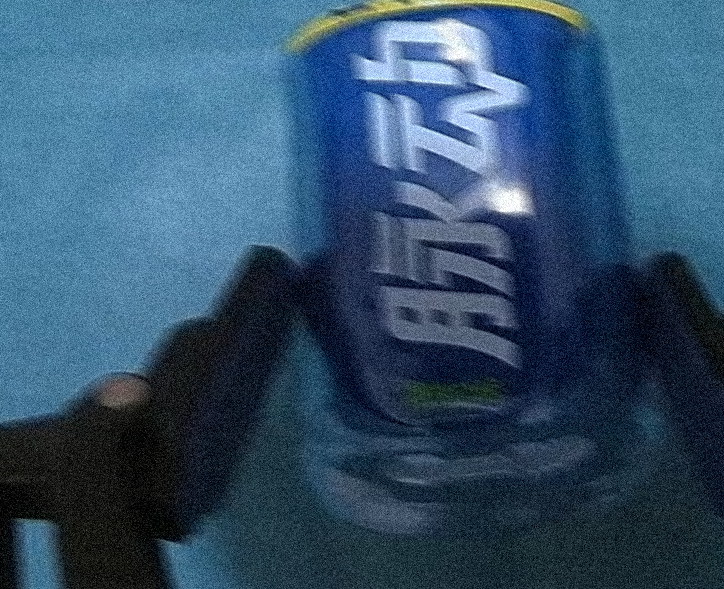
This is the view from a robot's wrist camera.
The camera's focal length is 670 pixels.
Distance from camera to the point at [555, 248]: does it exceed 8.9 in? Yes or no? no
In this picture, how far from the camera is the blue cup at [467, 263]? Roughly 3.7 in from the viewpoint.
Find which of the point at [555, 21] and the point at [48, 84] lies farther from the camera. The point at [48, 84], by depth.
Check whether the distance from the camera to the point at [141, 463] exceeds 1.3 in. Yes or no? yes
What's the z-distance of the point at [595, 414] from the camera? Looks like 3.9 in.
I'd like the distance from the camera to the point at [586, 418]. Roughly 3.9 in.
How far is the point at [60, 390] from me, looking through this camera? It's roughly 6.3 in from the lens.
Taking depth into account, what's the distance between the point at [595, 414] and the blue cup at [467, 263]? Approximately 1.2 in.
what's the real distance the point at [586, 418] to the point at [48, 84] Roughly 6.1 in in a straight line.
